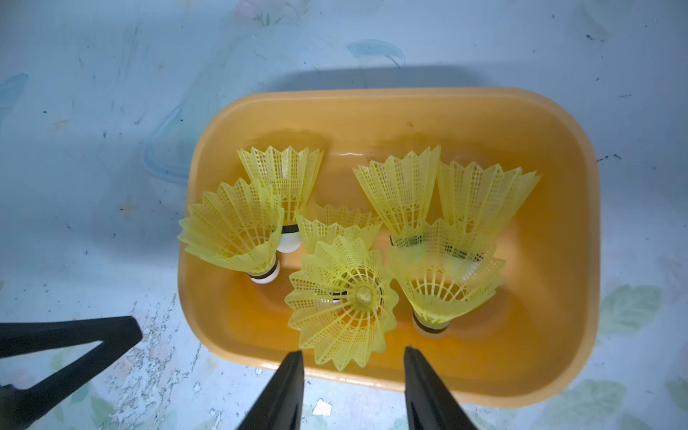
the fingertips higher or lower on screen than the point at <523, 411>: higher
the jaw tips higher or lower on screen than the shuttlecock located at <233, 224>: lower
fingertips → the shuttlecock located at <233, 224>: 12 cm
